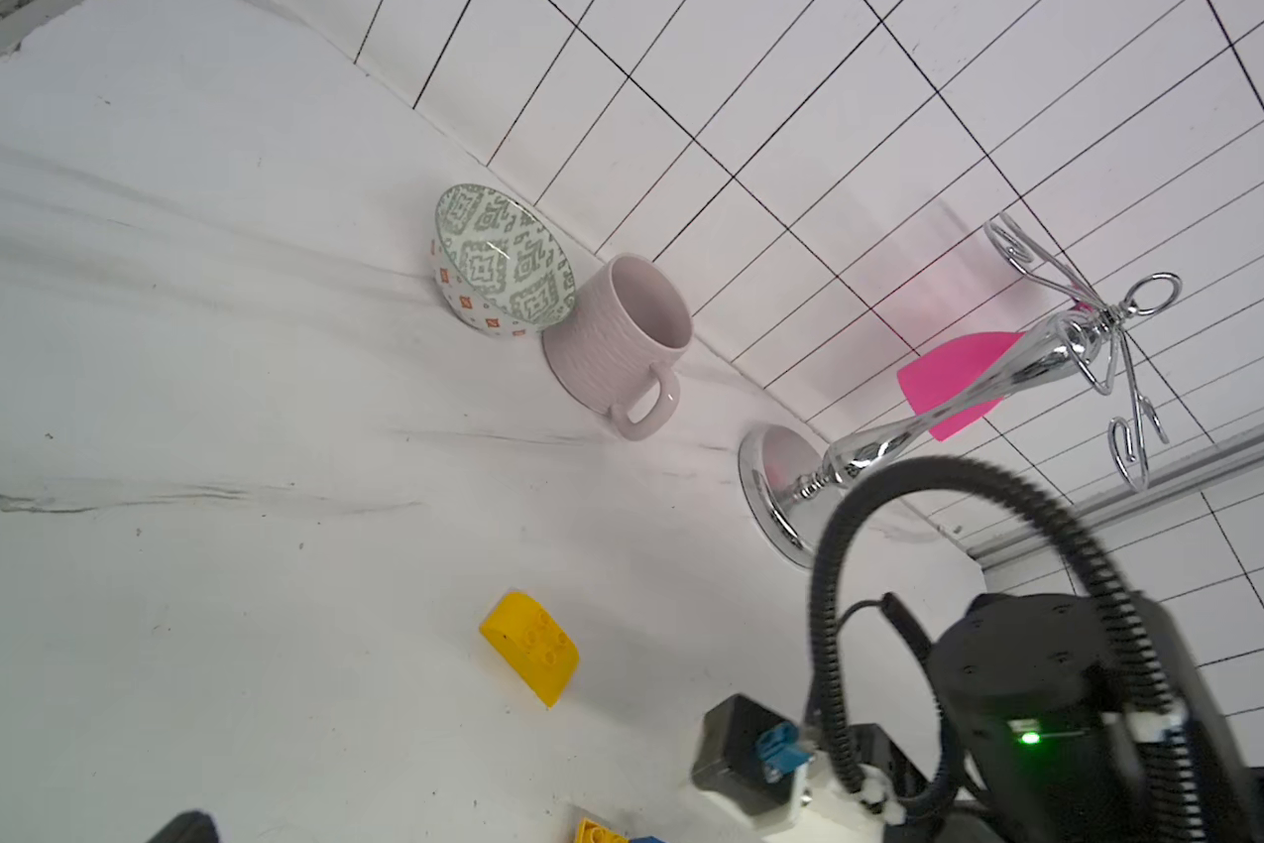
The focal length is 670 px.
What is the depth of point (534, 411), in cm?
51.6
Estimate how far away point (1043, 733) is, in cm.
20.6
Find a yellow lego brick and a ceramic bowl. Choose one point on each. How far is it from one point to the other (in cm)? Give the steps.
Yellow lego brick: at (521, 630), depth ≈ 39.9 cm
Ceramic bowl: at (502, 266), depth ≈ 52.8 cm
Difference across the image ≈ 24.2 cm
Depth difference = 52.8 - 39.9 = 12.9 cm
Straight-line distance = √(difference across the image² + depth difference²) = √(24.2² + 12.9²) = 27.4 cm
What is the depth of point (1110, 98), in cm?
55.1
